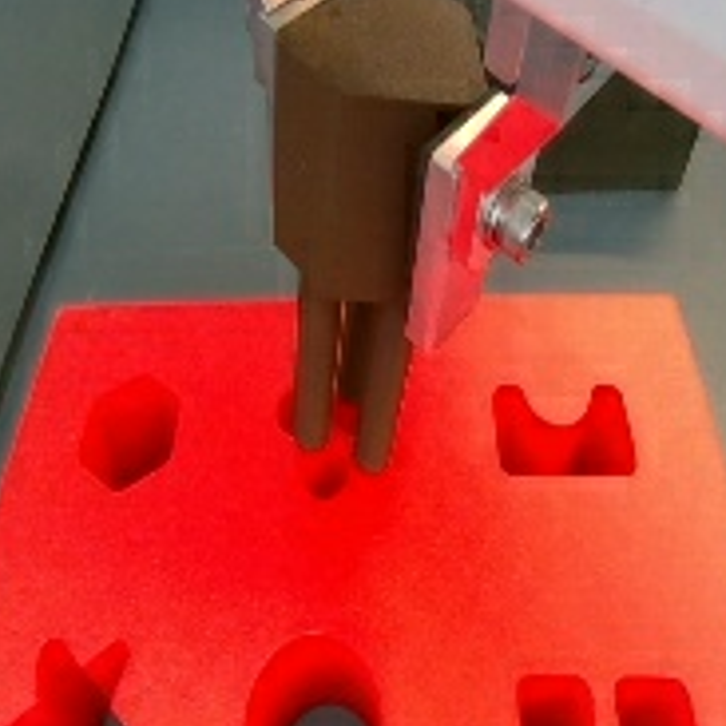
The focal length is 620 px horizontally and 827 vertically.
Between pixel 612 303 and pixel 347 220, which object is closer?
pixel 347 220

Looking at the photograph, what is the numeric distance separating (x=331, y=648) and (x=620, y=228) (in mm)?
223

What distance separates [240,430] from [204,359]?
0.028m

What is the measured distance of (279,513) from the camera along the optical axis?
19.0 centimetres

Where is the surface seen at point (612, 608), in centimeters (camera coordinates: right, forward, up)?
(6.8, 17.3, -5.1)

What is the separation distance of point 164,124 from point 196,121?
0.065 ft

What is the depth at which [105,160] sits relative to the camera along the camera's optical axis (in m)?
0.357

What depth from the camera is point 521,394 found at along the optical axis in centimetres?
20.8

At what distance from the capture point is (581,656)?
0.167m

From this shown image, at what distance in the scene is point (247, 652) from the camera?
0.556ft

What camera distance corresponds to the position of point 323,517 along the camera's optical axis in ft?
0.619

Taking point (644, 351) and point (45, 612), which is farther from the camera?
point (644, 351)

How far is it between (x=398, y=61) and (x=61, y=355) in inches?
6.22

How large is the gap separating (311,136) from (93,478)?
12.0 cm

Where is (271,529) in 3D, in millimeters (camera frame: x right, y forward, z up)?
(-28, 187, -38)

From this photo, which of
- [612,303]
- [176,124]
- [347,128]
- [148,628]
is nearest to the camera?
[347,128]

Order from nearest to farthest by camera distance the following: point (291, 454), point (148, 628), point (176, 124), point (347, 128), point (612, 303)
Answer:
point (347, 128)
point (148, 628)
point (291, 454)
point (612, 303)
point (176, 124)

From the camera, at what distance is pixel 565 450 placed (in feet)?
0.687

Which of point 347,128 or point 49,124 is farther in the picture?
point 49,124

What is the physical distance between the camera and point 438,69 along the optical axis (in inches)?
5.00

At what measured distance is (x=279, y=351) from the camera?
0.722 ft

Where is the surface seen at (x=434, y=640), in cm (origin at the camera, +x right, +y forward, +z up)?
(1.9, 17.0, -5.7)

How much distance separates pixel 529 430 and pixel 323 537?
7.4 centimetres
